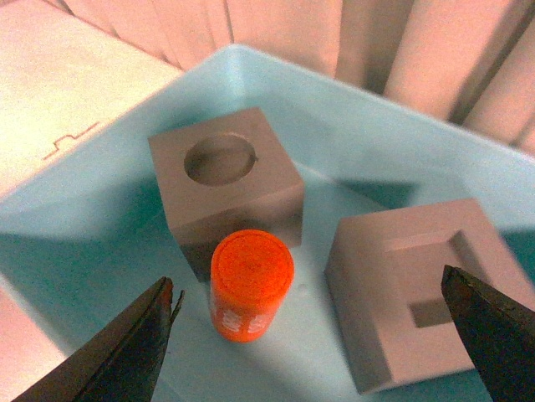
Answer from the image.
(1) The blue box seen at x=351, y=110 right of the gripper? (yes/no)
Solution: yes
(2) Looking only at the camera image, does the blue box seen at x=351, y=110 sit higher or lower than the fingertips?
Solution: The blue box seen at x=351, y=110 is higher in the camera image.
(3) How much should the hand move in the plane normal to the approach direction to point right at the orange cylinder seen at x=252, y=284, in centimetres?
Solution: You'd move 1.6 cm left and 5.0 cm down.
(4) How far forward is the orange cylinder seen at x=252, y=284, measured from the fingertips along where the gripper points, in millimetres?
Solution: 51 mm.
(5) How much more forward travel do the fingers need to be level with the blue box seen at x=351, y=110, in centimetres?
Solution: 18.6 cm from the fingertips.
